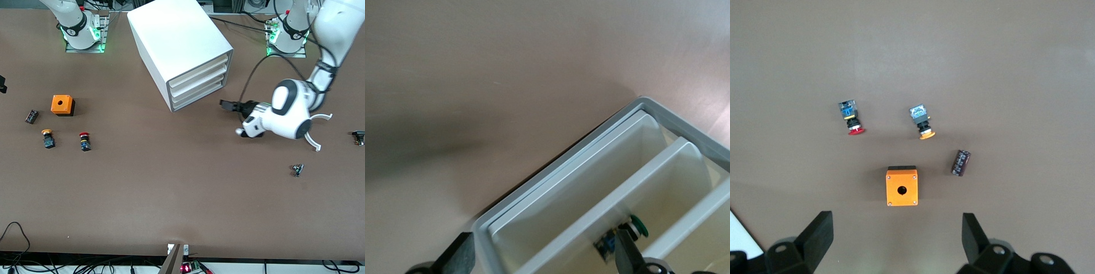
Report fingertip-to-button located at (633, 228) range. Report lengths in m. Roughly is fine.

0.24 meters, roughly.

